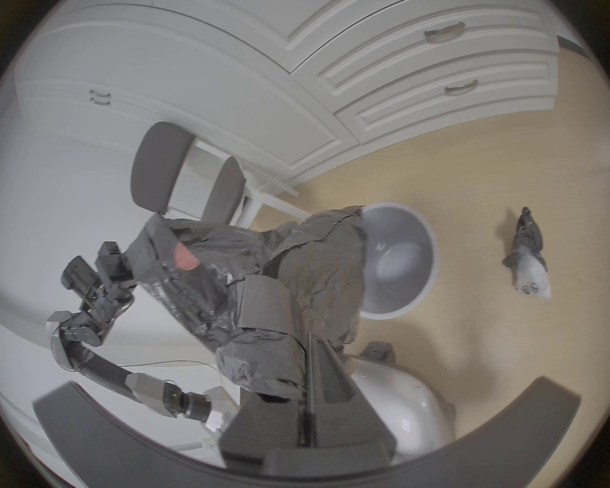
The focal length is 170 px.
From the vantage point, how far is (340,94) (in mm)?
394

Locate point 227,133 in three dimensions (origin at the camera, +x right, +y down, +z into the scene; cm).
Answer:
(-30.5, -44.0, 56.9)

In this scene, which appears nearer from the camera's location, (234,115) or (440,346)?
(440,346)

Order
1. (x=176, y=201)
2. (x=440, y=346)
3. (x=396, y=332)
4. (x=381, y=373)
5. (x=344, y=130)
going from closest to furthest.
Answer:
(x=381, y=373)
(x=440, y=346)
(x=396, y=332)
(x=344, y=130)
(x=176, y=201)

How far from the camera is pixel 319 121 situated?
51.0 cm

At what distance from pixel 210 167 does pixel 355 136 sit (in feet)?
2.397

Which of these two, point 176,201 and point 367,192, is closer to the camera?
point 367,192

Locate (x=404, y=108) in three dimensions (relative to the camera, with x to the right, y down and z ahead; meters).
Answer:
(0.310, -0.423, 0.400)

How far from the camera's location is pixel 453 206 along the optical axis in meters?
0.398

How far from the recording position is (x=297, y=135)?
1.924 feet

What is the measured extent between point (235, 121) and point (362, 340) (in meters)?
0.886

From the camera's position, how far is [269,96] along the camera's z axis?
1.371 feet

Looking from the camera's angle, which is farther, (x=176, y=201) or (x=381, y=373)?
(x=176, y=201)

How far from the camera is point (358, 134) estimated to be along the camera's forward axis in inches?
21.55

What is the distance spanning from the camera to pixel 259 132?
0.575 m

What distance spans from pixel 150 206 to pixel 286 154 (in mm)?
666

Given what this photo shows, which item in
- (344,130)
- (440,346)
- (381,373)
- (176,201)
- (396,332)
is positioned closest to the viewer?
(381,373)

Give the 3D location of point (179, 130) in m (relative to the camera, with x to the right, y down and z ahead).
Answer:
(-0.475, -0.435, 0.479)

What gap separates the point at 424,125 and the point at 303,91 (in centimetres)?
41.7

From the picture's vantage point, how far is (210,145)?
58.1 centimetres

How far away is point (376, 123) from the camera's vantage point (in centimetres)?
48.3

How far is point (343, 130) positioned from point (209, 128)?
50.9 cm

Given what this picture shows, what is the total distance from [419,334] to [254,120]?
34.23 inches
